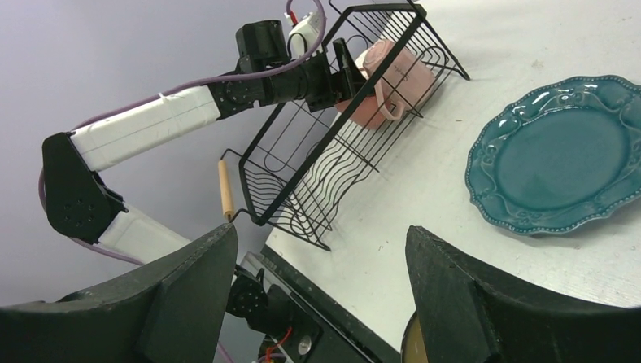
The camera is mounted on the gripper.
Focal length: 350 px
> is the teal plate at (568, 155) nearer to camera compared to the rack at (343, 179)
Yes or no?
Yes.
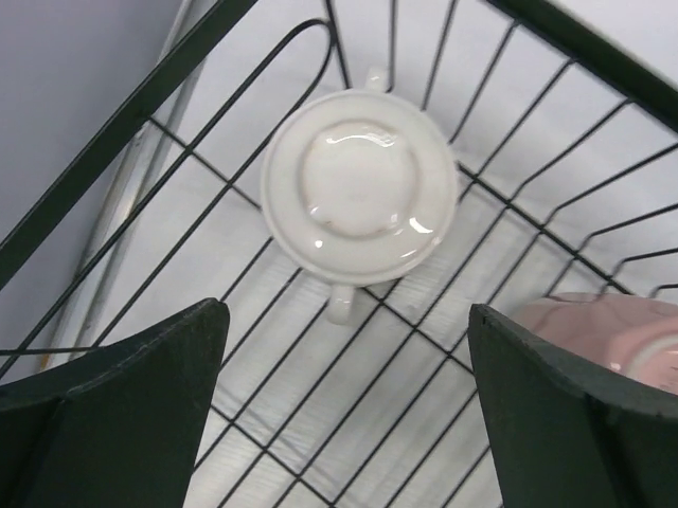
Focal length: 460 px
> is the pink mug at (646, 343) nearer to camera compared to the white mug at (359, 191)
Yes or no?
Yes.
